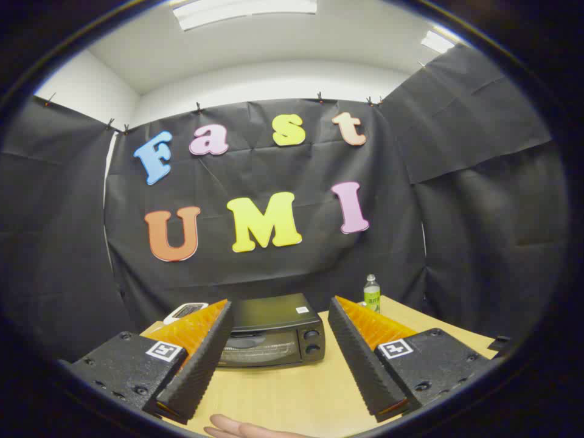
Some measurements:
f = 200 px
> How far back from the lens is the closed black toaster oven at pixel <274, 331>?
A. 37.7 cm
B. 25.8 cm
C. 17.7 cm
A
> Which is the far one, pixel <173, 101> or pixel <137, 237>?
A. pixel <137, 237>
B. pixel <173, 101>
B
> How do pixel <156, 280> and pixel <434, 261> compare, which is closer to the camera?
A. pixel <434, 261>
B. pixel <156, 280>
B
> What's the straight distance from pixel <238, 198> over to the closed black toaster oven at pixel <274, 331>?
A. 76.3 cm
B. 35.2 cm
A
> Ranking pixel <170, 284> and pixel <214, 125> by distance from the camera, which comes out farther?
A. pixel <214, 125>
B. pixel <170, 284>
A
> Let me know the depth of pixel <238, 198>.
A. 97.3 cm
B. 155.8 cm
A
